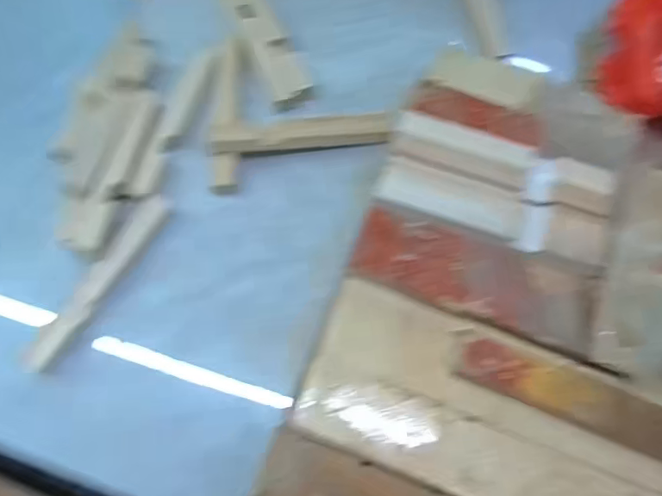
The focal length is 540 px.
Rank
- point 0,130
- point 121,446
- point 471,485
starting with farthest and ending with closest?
point 0,130, point 121,446, point 471,485

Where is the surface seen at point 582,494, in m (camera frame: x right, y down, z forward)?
(0.151, 0.148, 0.332)

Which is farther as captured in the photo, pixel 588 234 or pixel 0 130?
pixel 0 130

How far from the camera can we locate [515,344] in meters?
0.349

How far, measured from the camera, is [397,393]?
0.347 m

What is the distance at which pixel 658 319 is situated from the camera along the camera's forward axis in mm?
352

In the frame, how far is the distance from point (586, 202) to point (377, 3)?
10.84 inches

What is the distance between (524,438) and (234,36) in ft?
1.279

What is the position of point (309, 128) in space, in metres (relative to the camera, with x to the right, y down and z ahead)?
(-0.018, -0.096, 0.427)

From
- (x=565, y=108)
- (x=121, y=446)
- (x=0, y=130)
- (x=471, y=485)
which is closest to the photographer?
(x=471, y=485)

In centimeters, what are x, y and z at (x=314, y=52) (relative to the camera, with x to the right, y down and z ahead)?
(-1.6, -18.3, 49.9)

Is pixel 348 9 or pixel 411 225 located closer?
pixel 411 225

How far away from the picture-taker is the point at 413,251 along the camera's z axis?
36.1 cm

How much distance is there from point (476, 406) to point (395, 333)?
0.220 ft

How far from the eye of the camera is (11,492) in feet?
1.798

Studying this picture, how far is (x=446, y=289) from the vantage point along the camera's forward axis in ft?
1.169

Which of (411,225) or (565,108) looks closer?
(411,225)

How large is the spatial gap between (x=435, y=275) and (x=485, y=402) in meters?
0.086

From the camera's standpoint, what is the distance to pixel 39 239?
1.443ft

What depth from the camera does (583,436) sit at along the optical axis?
1.110ft

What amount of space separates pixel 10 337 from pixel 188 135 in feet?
0.669

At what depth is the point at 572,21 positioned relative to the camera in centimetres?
55.3

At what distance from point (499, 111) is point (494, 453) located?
241mm
